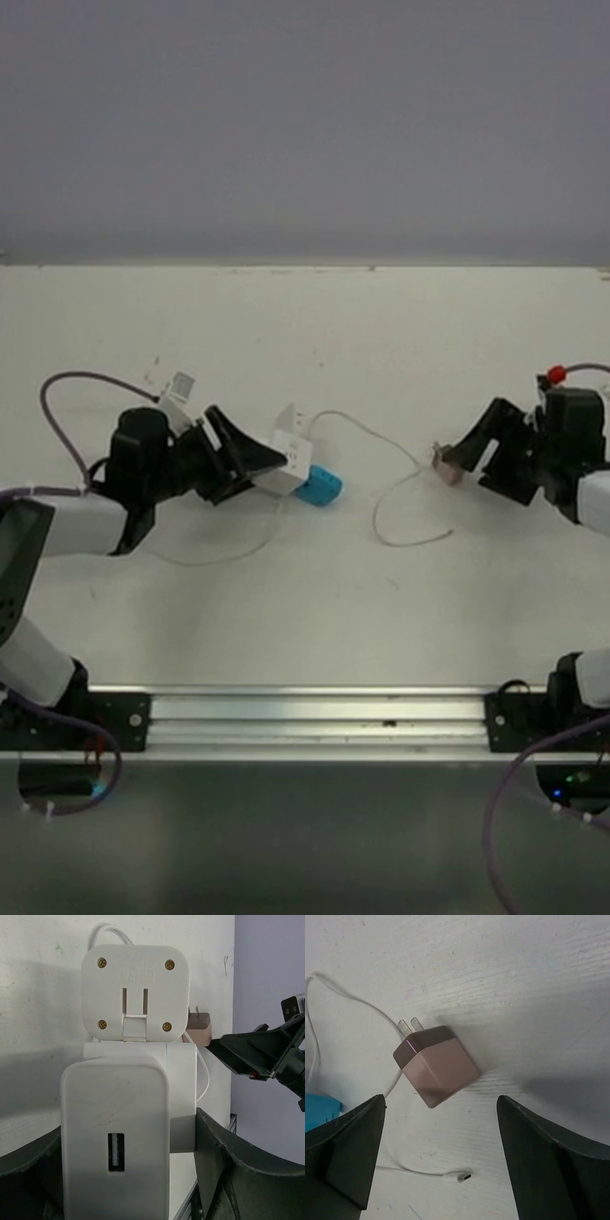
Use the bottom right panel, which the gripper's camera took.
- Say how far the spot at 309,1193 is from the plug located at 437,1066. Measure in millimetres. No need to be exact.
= 93
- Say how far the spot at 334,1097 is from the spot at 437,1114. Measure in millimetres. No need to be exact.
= 160
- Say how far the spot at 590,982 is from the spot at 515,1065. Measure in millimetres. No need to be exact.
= 59
